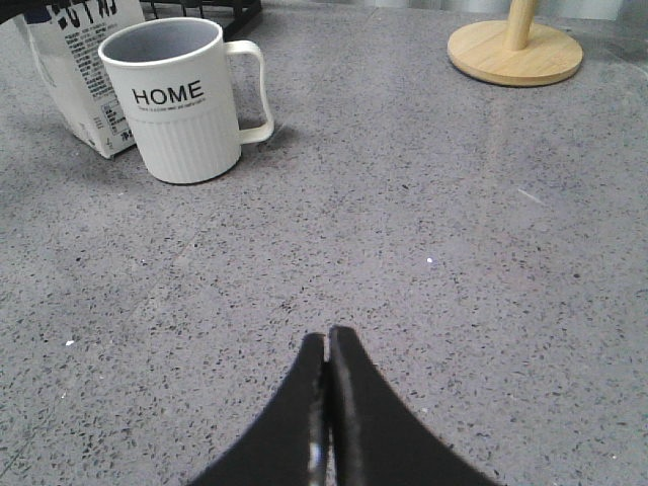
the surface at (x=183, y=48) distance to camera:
0.361 m
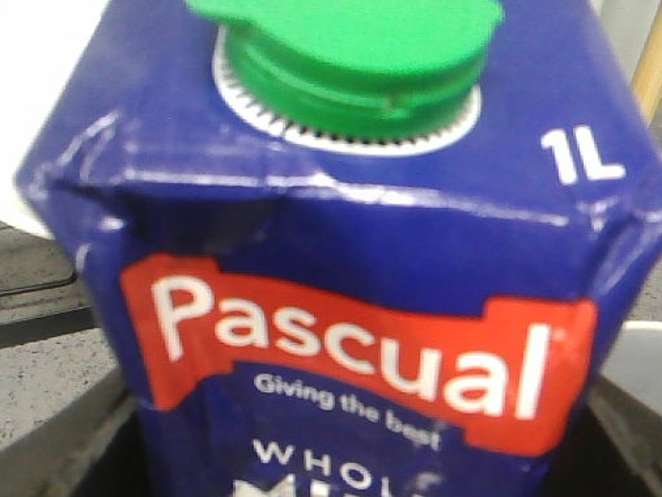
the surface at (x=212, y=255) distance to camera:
0.076 m
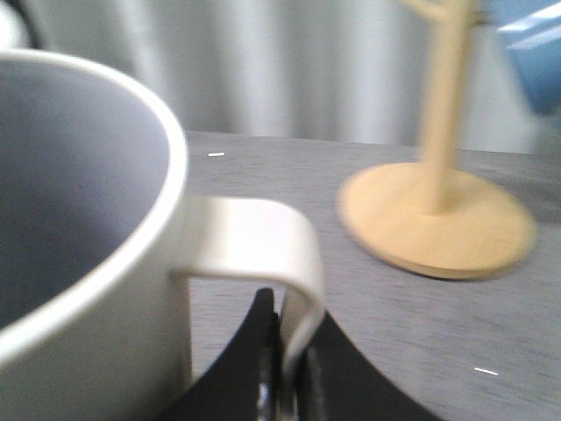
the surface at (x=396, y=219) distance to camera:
0.299 m
